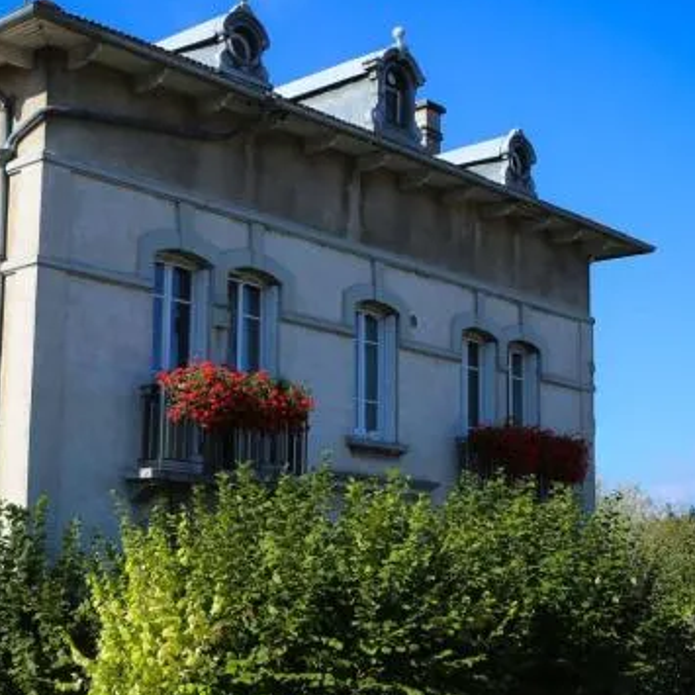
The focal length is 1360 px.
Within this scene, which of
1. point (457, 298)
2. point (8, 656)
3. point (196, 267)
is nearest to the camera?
point (8, 656)

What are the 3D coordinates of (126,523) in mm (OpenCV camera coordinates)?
(-1893, 1507, 11543)

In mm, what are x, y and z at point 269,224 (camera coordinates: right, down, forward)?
(-915, -1437, 15932)

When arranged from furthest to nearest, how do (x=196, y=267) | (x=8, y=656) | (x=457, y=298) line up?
(x=457, y=298) → (x=196, y=267) → (x=8, y=656)

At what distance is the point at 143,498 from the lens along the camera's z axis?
1405 centimetres

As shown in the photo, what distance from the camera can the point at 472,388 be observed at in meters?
19.0

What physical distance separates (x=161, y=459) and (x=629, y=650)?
4.98m

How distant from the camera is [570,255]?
819 inches

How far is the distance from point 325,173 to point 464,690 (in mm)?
7876

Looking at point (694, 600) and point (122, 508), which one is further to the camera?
point (694, 600)

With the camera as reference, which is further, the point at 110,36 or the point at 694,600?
the point at 694,600

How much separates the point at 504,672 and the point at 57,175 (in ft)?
21.8

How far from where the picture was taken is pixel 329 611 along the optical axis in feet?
34.7

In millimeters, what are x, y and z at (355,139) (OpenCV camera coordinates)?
(91, -2509, 16616)

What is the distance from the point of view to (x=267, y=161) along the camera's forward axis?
1617cm

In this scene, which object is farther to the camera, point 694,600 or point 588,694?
point 694,600

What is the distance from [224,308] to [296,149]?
2.47m

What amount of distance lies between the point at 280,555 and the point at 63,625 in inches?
89.1

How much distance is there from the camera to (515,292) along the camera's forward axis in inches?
772

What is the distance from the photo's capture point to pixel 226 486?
1155cm

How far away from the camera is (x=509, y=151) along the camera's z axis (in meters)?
19.7

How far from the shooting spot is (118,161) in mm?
14451

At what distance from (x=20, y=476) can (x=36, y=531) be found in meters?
0.70
